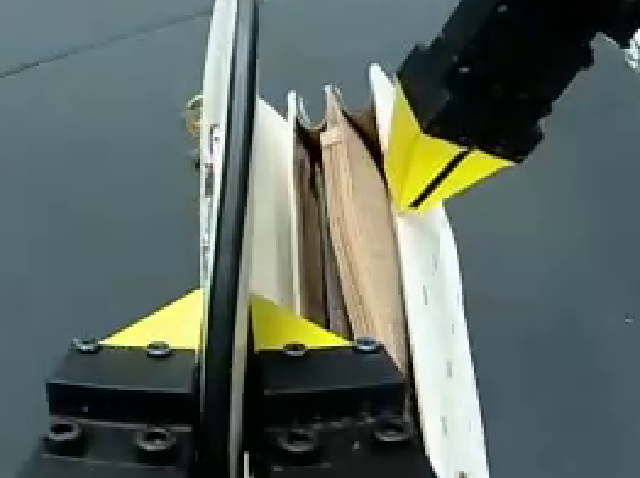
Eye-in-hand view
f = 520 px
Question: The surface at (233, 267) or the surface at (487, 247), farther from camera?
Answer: surface at (487, 247)

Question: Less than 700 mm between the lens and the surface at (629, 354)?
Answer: Yes.

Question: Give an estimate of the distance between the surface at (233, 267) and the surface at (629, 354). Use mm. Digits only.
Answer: 298

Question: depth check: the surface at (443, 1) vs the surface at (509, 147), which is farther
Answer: surface at (443, 1)

